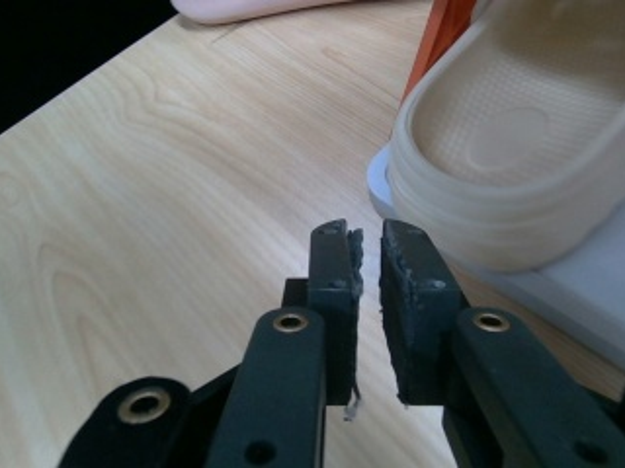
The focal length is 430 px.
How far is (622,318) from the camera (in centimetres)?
15.1

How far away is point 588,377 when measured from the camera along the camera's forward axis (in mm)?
152

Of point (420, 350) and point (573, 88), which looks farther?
point (573, 88)

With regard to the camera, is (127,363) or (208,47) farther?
(208,47)

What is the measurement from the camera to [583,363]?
15.5 cm

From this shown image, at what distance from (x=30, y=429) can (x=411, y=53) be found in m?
0.295

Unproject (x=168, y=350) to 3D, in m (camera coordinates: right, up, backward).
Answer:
(-0.068, -0.055, -0.204)

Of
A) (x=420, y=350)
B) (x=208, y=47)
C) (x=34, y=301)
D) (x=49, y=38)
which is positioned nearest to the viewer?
(x=420, y=350)

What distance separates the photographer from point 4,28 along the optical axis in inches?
14.46

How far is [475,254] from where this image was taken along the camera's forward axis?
0.159m

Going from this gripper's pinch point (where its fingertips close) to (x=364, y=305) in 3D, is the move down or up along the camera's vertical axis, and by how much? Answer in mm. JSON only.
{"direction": "down", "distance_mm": 25}

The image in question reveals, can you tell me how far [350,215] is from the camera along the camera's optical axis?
0.218m

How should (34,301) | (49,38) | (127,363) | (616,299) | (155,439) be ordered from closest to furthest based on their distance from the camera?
(155,439)
(616,299)
(127,363)
(34,301)
(49,38)

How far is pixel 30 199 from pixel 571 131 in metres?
0.318

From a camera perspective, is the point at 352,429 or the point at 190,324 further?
the point at 190,324

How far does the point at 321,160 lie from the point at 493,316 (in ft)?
0.590

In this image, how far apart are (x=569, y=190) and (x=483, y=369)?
0.313 feet

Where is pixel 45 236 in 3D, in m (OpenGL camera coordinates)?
(-0.164, -0.002, -0.268)

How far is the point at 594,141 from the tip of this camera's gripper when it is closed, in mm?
86

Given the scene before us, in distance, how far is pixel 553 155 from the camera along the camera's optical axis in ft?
0.497

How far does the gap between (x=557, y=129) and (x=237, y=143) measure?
180 mm

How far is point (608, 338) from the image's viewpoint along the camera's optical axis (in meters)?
0.149

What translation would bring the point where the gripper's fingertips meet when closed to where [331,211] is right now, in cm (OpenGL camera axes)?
(-0.4, 1.8, -11.0)

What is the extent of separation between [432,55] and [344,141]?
7.0 cm

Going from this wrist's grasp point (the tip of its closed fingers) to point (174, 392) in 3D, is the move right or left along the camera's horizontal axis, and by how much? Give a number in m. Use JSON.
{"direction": "left", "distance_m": 0.033}

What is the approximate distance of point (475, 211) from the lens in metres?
0.139

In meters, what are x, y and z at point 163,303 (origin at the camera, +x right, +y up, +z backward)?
(-0.076, -0.035, -0.219)
